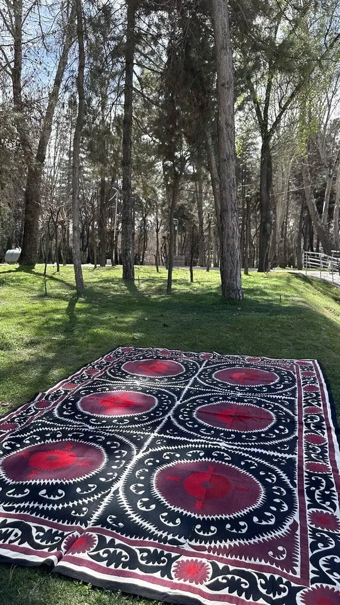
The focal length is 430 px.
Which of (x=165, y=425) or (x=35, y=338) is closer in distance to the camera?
(x=165, y=425)

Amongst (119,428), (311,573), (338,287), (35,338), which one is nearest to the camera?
(311,573)

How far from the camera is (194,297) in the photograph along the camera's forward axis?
10078 millimetres

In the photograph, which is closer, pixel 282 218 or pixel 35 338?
pixel 35 338

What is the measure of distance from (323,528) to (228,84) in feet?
28.3

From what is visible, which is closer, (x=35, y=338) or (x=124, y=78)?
(x=35, y=338)

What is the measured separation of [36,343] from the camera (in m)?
5.61

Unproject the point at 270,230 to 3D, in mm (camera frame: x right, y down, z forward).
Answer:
(4104, -2946, 17703)

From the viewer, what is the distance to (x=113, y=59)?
10.6 meters

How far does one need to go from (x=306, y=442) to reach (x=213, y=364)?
6.42 feet

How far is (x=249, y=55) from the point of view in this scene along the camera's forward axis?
32.9 ft

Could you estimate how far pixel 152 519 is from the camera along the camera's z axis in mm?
2186

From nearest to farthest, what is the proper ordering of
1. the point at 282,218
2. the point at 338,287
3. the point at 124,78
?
the point at 124,78, the point at 338,287, the point at 282,218

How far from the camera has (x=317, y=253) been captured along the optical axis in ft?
63.9

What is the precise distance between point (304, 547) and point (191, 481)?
2.35 feet

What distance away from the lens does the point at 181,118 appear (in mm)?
11148

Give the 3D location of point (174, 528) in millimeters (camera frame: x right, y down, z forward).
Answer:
(20, 1105, 2121)

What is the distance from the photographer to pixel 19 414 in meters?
3.42

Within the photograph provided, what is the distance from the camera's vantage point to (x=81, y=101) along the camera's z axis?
8742 mm

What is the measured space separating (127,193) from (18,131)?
12.6 ft

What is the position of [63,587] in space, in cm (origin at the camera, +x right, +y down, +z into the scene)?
(-44, 118, 180)

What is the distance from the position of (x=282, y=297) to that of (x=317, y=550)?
8.89 metres

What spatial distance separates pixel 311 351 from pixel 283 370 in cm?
103
